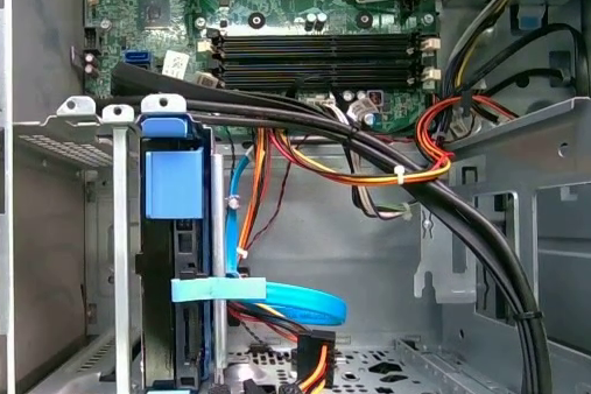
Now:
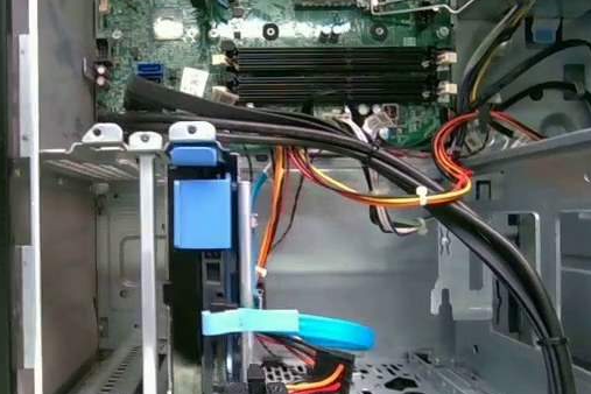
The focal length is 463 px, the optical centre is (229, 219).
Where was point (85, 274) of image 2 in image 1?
[72, 258]
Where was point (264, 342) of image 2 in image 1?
[247, 324]
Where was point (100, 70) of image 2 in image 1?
[88, 58]
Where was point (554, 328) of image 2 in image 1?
[528, 302]
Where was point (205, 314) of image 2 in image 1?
[175, 281]
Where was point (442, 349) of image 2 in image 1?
[430, 336]
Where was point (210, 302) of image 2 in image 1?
[180, 271]
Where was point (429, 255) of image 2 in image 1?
[415, 242]
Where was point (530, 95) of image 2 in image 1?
[517, 81]
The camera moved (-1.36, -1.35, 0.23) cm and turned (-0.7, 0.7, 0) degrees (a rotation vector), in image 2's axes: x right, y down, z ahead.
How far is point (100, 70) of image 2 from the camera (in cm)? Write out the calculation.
In image 1: (88, 58)
Lens distortion: small
With the camera's turn undone = (88, 58) rotated by (0.7, -0.7, 0) degrees = (81, 51)
Parallax in x = 81 - 100 = -19 px
Pixels from centre = 81 - 229 = -148 px
Depth = (focal length * move right - pixels from centre * move ahead) / parallax = (463 * (-1.36) - (-148) * 0.23) / (-19) = (-629.68 - (-34.04)) / (-19) = -595.64 / (-19) = 31.3 cm
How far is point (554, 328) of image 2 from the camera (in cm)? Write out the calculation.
In image 1: (528, 302)
Lens distortion: small
With the camera's turn undone = (528, 302) rotated by (0.7, -0.7, 0) degrees = (519, 296)
Parallax in x = 519 - 554 = -35 px
Pixels from centre = 519 - 229 = 290 px
Depth = (focal length * move right - pixels from centre * move ahead) / parallax = (463 * (-1.36) - 290 * 0.23) / (-35) = (-629.68 - 66.7) / (-35) = -696.38 / (-35) = 19.9 cm
